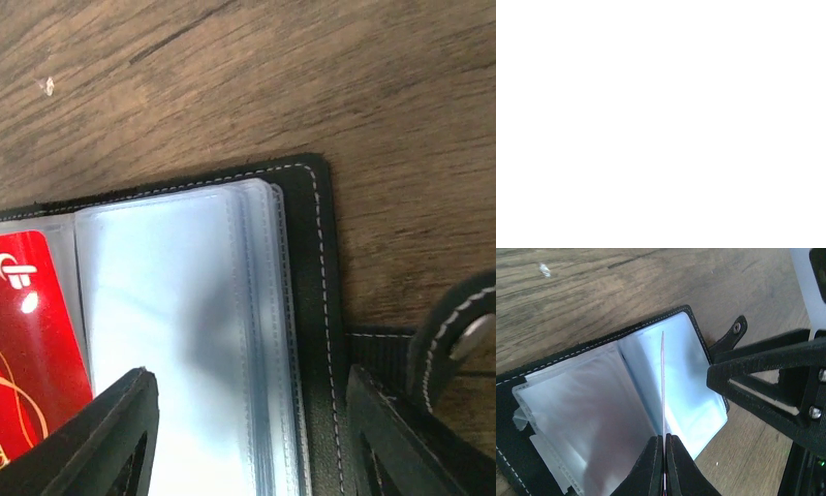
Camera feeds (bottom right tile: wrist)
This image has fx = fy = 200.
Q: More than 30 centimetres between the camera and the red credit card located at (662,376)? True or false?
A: false
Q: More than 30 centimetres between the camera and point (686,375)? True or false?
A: false
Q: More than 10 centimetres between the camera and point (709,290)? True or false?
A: true
